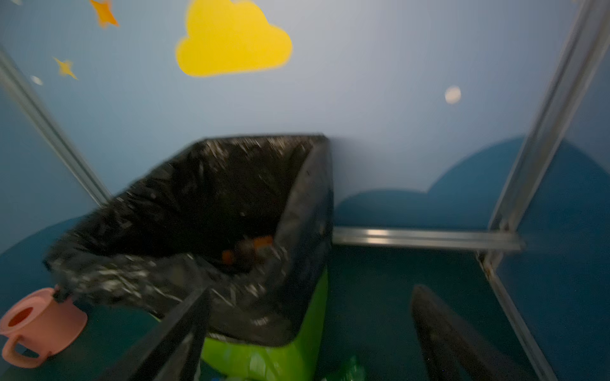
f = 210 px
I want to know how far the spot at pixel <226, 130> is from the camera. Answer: 0.526 metres
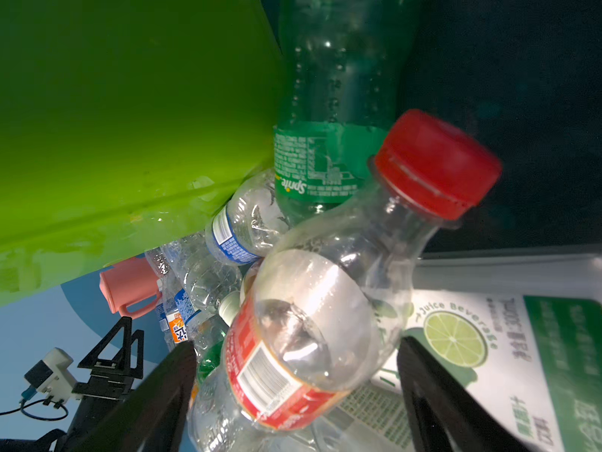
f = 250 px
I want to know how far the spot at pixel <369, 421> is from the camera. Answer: 0.142 metres
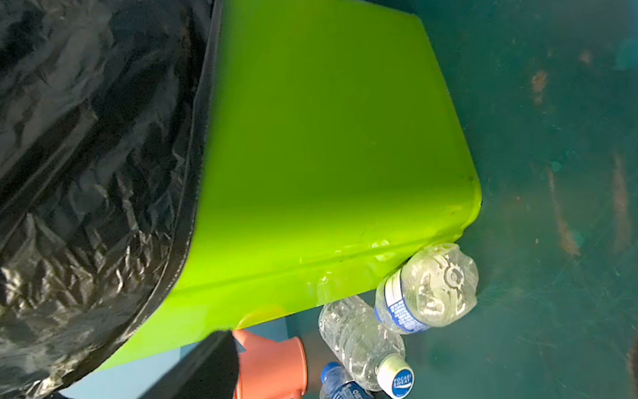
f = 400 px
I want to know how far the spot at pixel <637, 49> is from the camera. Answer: 0.183 metres
